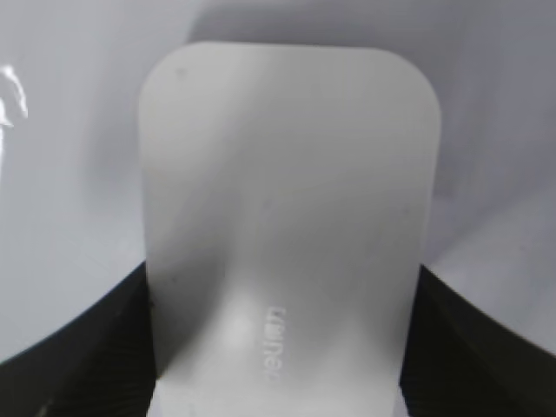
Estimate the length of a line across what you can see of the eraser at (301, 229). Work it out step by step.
Actual size ≈ 6.4 cm
Edge pixels: (145, 229), (424, 229)
Size in the image = 424 - 145 = 279 px
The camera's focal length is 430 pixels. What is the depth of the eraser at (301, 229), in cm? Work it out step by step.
Distance from the camera = focal length * actual size / size in the image = 430 * 6.4 / 279 = 9.9 cm
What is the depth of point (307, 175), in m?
0.096
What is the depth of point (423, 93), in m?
0.090
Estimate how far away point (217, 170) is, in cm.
9.6
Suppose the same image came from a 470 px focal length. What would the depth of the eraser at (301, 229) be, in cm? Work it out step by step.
Distance from the camera = focal length * actual size / size in the image = 470 * 6.4 / 279 = 10.8 cm
